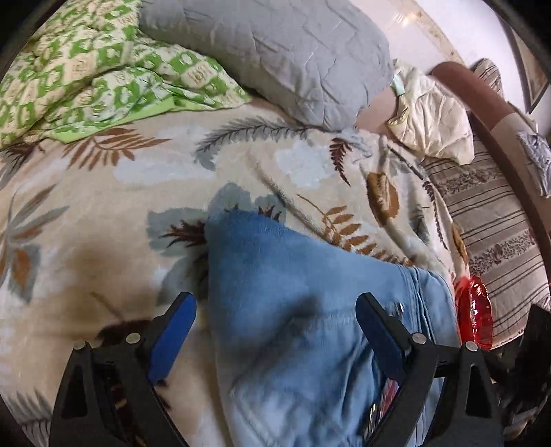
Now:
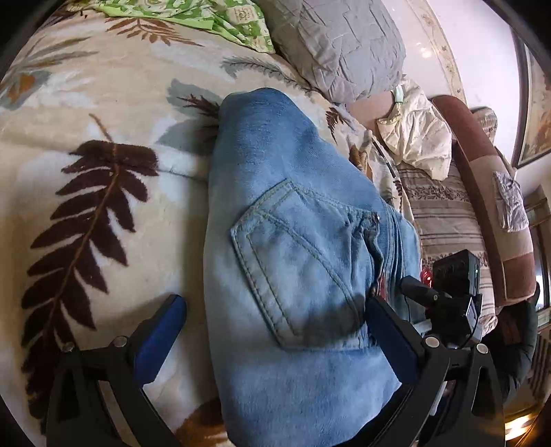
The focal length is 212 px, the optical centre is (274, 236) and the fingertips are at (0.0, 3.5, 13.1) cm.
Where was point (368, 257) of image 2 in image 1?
[370, 377]
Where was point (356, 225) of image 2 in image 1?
[362, 349]
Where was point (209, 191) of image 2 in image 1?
[213, 345]
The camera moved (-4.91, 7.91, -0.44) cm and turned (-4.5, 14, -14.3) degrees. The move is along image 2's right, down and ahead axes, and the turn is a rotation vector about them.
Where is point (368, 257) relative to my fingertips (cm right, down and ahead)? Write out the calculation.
Match in image 1: (370, 377)
Lens distortion: too large to triangulate
Depth by eye: about 13.5 cm
Right of the camera: about 6.5 cm
Down from the camera: about 1.5 cm
From the fingertips = (right, down, depth) - fingertips = (6.5, 1.5, 13.5) - (0.0, 3.5, 13.1) = (6.5, -2.0, 0.4) cm
Would the fingertips close on that exact spot? no
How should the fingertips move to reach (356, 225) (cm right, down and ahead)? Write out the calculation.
Match in image 1: (362, 349)
Lens distortion: too large to triangulate
Depth by eye: about 14.2 cm
Right of the camera: about 5.8 cm
Down from the camera: about -0.7 cm
From the fingertips = (right, down, depth) - fingertips = (5.8, -0.7, 14.2) - (0.0, 3.5, 13.1) = (5.8, -4.2, 1.1) cm
Would the fingertips close on that exact spot? no
